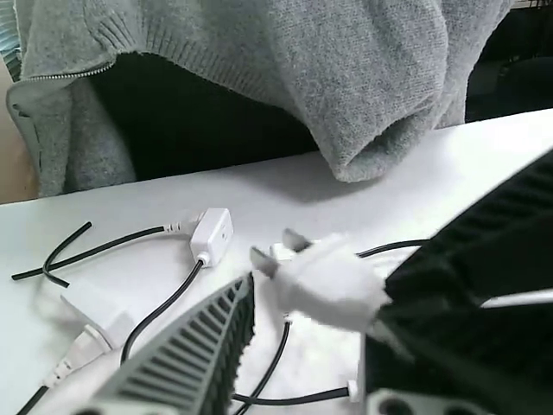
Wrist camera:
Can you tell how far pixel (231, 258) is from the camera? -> Roughly 28.1 centimetres
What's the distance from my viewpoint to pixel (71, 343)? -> Roughly 23.5 centimetres
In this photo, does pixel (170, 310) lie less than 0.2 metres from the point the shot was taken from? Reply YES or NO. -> NO
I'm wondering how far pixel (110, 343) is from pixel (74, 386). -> Roughly 2.8 centimetres
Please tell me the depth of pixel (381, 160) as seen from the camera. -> Roughly 33.4 centimetres
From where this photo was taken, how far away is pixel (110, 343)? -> Roughly 23.3 centimetres
